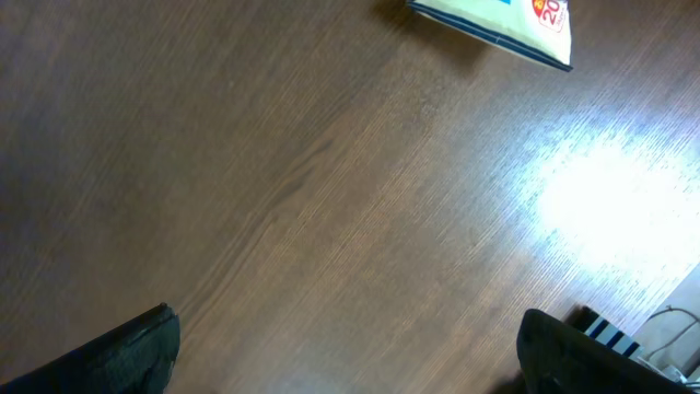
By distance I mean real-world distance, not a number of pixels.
Can you measure the spot at x=298, y=90 to the spot at x=583, y=373?
=> Roughly 32.9 cm
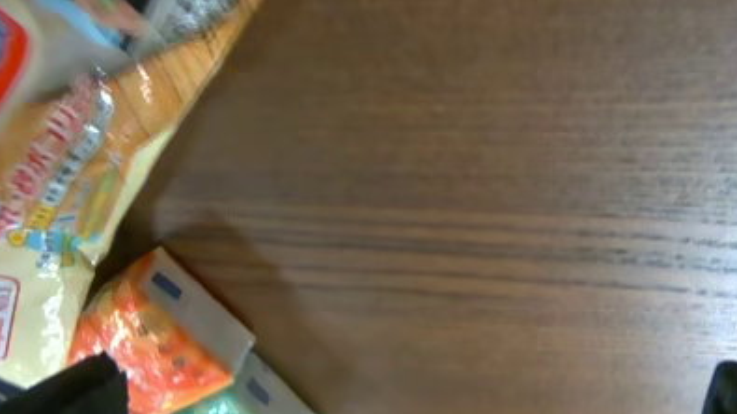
Can you measure the spot at x=487, y=267 to the spot at x=140, y=198?
=> Roughly 12.5 cm
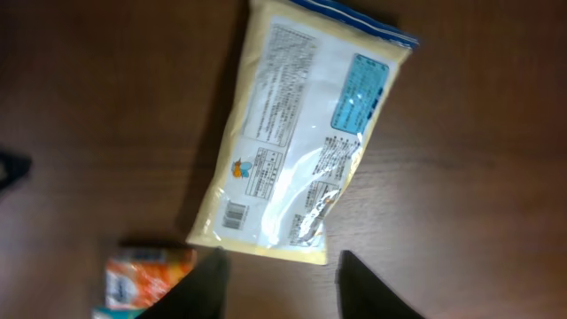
Can you measure the spot at x=126, y=136 to the spot at x=545, y=215?
=> Roughly 48.5 cm
